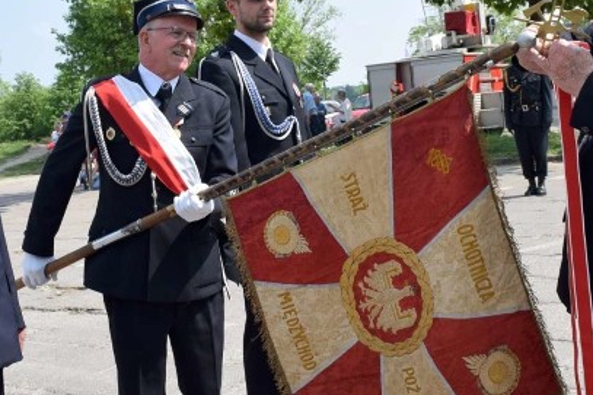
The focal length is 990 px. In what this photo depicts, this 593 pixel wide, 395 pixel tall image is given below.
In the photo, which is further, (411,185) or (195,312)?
(195,312)

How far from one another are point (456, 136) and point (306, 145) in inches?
19.5

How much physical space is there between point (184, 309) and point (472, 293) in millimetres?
1200

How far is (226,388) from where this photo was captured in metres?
5.76

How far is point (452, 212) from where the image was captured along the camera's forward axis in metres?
3.22

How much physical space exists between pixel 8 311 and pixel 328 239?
1103 millimetres

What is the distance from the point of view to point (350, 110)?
3575 cm

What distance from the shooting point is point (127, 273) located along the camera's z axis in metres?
3.75

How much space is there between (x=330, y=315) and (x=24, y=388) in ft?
11.3

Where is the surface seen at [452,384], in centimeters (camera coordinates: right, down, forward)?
(50, 60, 328)

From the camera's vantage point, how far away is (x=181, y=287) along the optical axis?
378 centimetres

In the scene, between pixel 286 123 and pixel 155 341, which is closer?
pixel 155 341

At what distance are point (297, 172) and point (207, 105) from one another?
0.83 m

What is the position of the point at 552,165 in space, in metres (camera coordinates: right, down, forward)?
(4.32, -0.55, 17.19)

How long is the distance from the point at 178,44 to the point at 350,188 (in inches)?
41.2

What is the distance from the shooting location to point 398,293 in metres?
3.30

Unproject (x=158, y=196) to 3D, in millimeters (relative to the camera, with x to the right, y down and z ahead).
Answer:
(-542, -5, 3846)

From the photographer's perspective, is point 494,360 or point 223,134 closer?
point 494,360

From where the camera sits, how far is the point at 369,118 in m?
3.24

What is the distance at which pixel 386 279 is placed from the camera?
10.8ft

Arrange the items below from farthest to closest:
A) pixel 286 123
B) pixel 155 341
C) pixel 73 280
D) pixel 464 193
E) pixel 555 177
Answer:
pixel 555 177 → pixel 73 280 → pixel 286 123 → pixel 155 341 → pixel 464 193

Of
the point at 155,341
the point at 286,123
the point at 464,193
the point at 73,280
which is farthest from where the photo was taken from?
the point at 73,280

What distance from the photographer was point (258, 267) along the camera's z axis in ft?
11.4
